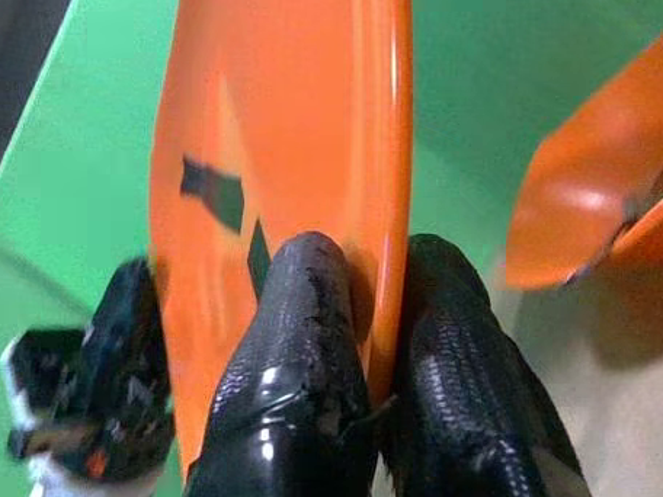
Distance from the spot at pixel (x=569, y=112) to the spot at pixel (x=355, y=359)? Report lengths in metres. No need to be exact. Number only.
0.49
How far does the spot at pixel (x=419, y=352) lie from the point of view of this shot? Report lengths in metres. No need to be exact. Number only.
0.07
I need the depth offset of the spot at pixel (x=607, y=366) relative to the spot at pixel (x=355, y=359), please. Report lengths in metres. No need to be exact. Number only.
0.25
Between the spot at pixel (x=156, y=298) and the spot at pixel (x=569, y=112), which is nearer the lens?
spot at pixel (x=156, y=298)
How far does the spot at pixel (x=593, y=0) lie from the point of view of this shot? Report lengths in metres. No need to be exact. Number only.
0.47
Can you measure the spot at pixel (x=599, y=223) to the spot at pixel (x=607, y=366)? Report lengths in metres. No need to be exact. Number only.
0.12
